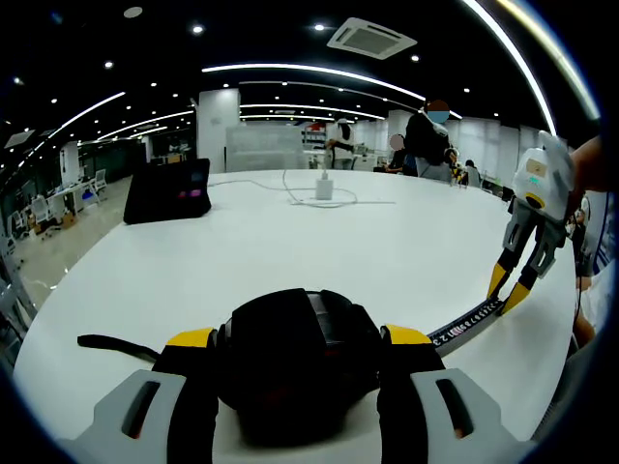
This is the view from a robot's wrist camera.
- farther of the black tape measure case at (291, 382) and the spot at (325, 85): the spot at (325, 85)
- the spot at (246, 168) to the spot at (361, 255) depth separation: 82.1 centimetres
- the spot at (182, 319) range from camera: 16.3 centimetres
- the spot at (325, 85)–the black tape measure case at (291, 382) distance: 536.6 centimetres
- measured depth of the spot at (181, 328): 15.3 centimetres
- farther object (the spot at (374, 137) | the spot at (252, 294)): the spot at (374, 137)
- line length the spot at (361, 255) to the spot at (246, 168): 101.2 centimetres
